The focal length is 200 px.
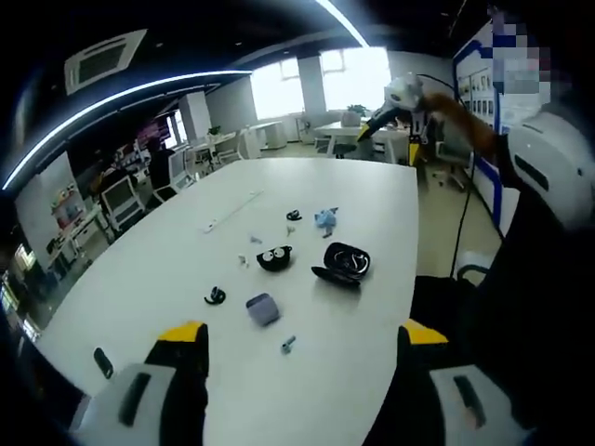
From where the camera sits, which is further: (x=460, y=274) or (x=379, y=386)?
(x=460, y=274)

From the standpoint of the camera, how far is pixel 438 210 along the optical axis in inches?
70.63

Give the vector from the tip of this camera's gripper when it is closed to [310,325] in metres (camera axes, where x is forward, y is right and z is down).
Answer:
(0.170, 0.017, 0.096)

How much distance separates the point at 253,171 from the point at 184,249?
0.62 m

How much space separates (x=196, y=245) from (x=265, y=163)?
0.71m

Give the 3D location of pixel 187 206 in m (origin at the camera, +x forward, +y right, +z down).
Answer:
(0.769, -0.518, -0.130)

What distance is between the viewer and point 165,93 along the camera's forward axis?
3.21 meters

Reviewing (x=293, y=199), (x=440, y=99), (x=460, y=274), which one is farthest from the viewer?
(x=293, y=199)

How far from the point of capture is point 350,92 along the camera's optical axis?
364.7cm

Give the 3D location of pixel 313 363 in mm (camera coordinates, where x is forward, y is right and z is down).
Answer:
(241, 17, 186)

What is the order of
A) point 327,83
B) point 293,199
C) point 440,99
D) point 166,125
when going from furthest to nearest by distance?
point 327,83, point 166,125, point 293,199, point 440,99

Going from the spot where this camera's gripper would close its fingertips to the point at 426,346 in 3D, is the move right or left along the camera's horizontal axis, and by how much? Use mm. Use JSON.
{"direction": "right", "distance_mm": 63}

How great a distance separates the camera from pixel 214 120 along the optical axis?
540.5 centimetres

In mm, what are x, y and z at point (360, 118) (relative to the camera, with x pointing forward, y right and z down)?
(2153, 756, -1528)

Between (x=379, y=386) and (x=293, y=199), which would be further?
(x=293, y=199)

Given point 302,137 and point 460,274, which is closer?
point 460,274

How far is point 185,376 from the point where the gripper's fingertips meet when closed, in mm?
84

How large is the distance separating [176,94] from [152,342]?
21.825 feet

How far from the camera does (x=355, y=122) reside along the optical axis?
2.15 metres

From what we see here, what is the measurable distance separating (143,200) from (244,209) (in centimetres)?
246.1

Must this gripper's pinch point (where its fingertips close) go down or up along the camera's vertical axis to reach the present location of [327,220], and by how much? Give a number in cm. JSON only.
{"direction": "up", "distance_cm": 8.8}

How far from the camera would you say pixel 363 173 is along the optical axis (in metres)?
0.77

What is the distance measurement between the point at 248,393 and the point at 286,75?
19.070 feet

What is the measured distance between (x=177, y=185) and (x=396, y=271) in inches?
101.74

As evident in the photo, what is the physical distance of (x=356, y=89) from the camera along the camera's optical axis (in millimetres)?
3545

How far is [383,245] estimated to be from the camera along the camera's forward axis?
0.42 meters

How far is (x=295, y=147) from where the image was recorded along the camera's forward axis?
4555mm
